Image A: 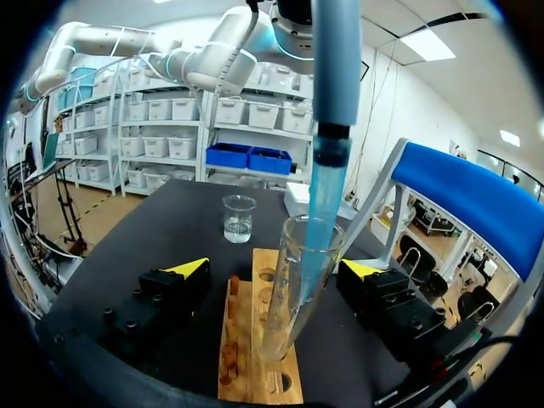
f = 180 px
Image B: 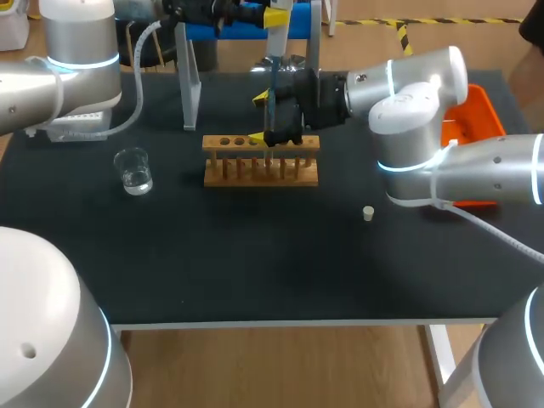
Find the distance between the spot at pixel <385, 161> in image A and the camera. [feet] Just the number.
7.9
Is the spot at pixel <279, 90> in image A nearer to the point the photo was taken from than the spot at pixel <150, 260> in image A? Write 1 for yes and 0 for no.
0
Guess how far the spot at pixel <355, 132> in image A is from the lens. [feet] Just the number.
7.2
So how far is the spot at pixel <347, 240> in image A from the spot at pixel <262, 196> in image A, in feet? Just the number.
1.2
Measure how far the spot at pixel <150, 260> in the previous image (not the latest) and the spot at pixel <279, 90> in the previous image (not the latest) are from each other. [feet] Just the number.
5.5
